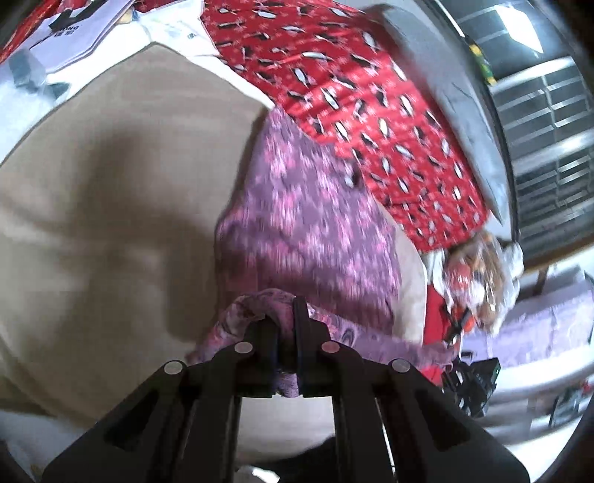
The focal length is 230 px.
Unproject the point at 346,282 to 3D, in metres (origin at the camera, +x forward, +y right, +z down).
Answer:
(0.374, 0.099, 0.065)

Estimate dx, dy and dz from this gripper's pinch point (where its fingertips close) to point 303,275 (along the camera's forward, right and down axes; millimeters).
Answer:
(189, 22, 9)

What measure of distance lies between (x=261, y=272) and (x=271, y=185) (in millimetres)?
118

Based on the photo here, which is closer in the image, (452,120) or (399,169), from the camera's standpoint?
(452,120)

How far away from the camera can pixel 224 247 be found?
25.6 centimetres

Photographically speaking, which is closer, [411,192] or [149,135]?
[149,135]

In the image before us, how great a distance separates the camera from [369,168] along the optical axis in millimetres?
547

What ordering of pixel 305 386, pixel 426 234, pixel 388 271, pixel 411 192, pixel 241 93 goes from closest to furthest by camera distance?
pixel 305 386, pixel 241 93, pixel 388 271, pixel 411 192, pixel 426 234

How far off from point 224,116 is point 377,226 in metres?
0.366

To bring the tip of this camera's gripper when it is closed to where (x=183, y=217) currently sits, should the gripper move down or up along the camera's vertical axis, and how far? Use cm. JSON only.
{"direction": "up", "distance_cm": 6.4}

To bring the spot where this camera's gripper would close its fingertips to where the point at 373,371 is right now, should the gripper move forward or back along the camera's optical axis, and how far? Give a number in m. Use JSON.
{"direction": "back", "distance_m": 0.062}

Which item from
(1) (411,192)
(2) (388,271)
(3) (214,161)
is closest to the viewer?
(3) (214,161)

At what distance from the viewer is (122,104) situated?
0.628ft

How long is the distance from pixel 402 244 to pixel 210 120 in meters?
0.554

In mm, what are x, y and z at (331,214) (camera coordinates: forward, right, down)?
(373, 73, -49)

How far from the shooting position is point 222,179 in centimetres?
27.4

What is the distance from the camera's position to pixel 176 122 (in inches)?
9.50

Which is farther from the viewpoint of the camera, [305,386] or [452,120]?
[452,120]

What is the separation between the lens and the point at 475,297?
2.479ft

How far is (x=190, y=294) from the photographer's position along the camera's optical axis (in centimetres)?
22.0

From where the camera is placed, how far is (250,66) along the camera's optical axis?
0.380 m

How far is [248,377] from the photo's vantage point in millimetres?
68

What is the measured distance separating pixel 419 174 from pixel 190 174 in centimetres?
54.1

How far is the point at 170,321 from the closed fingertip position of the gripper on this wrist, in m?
0.143

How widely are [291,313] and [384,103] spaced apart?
0.484 m

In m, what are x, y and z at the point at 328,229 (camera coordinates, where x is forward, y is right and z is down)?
(0.364, 0.066, -0.025)

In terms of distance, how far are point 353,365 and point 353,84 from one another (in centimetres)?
49.4
